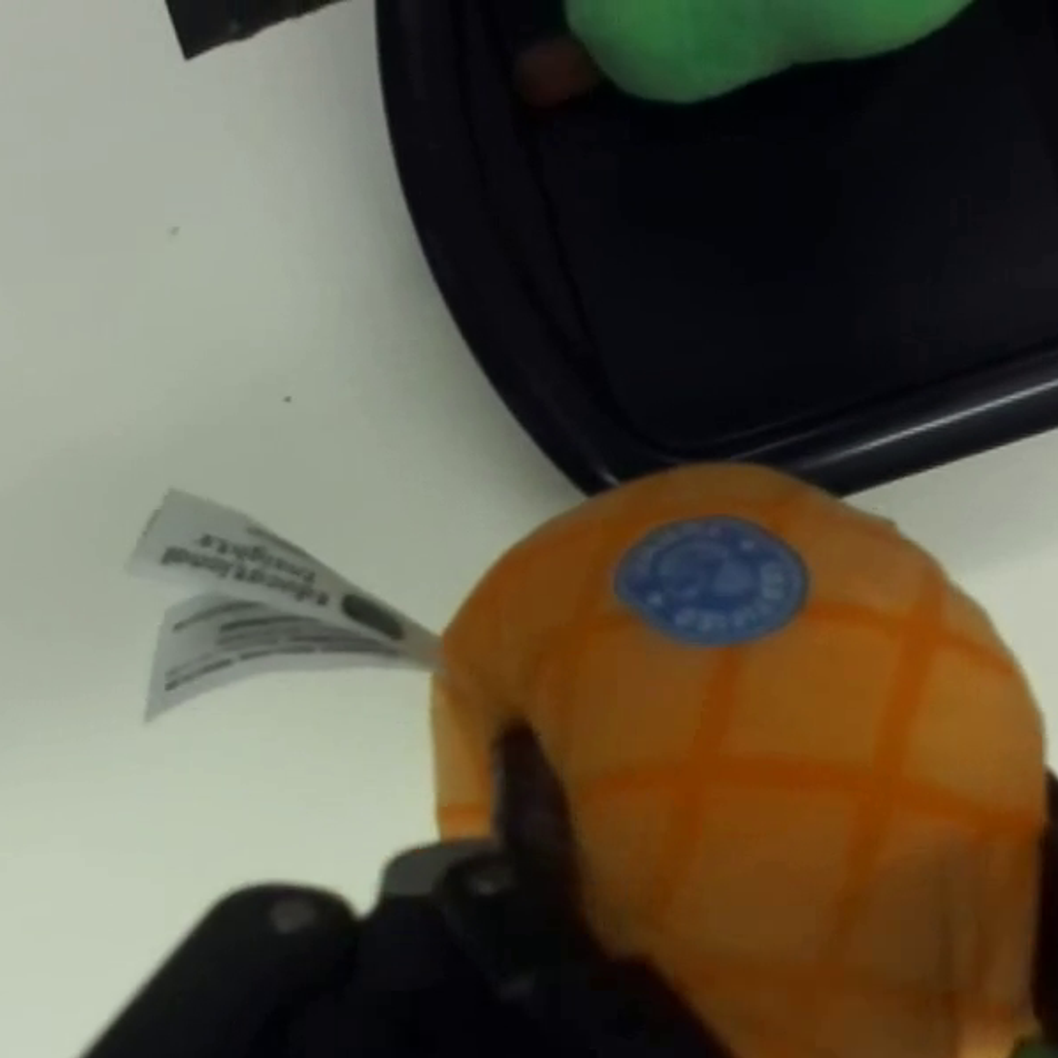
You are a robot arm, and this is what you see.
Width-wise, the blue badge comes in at 1 in.
